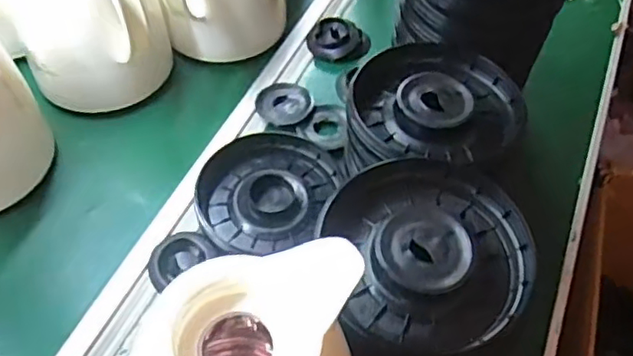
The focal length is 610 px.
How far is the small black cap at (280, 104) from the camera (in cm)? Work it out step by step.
Edges: (255, 104), (313, 104)
Physical span ≈ 6.3 cm
Span in the image = 313 - 255 = 58 px
Distance = focal length * physical span / span in the image = 610 * 6.3 / 58 = 66.3 cm
